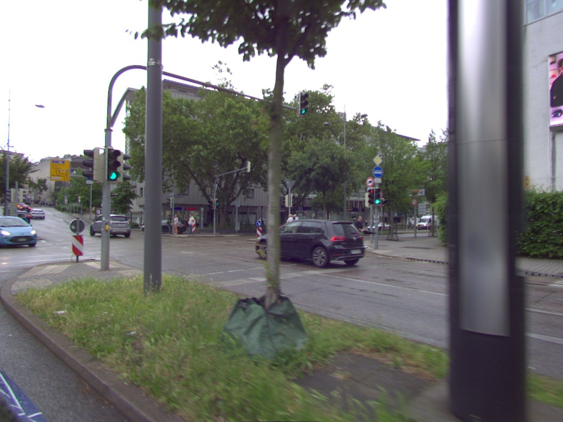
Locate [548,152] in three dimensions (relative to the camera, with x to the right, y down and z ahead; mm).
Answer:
(20535, -4360, 26801)

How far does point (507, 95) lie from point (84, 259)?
11.6m

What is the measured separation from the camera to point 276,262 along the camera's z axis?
38.9ft

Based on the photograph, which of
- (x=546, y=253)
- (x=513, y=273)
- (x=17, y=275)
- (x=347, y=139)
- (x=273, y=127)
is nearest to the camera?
(x=273, y=127)

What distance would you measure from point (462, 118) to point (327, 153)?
25.5 metres

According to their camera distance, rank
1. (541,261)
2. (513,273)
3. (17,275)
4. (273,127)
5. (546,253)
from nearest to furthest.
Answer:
(273,127)
(17,275)
(513,273)
(541,261)
(546,253)

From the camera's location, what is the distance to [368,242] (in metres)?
10.1

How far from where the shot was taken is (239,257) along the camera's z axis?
1321 cm

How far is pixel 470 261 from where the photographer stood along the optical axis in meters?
12.9

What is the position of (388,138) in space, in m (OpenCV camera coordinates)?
(7.70, -5.09, 25.16)

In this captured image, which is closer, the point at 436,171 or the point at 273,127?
the point at 273,127

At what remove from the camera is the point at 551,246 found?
13160 millimetres

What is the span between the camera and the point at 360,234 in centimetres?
1024

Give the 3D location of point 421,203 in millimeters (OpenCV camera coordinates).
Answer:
(29533, -1580, 73914)

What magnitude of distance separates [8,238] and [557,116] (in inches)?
1388

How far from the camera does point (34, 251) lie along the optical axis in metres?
15.3

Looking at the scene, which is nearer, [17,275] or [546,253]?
[17,275]

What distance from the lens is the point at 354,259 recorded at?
32.4 feet

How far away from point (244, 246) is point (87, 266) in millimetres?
9042

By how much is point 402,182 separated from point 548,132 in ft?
42.5

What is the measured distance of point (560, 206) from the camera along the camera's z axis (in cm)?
1257

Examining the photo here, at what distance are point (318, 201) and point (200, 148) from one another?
31.9 metres

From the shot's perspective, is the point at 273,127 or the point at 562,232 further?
the point at 562,232
